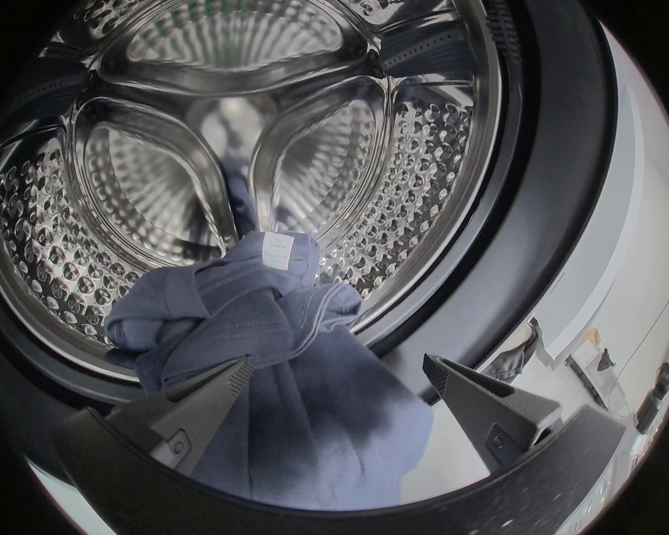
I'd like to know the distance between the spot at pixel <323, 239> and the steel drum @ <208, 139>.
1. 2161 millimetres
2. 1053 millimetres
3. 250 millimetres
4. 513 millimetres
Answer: 3. 250 millimetres
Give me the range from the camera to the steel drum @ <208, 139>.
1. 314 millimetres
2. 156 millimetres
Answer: 2. 156 millimetres
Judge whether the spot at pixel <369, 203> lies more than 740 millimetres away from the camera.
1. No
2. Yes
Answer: 1. No
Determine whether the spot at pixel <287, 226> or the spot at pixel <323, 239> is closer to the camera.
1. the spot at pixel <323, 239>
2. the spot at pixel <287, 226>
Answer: 2. the spot at pixel <287, 226>
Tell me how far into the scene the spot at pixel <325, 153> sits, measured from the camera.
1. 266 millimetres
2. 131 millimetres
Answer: 1. 266 millimetres
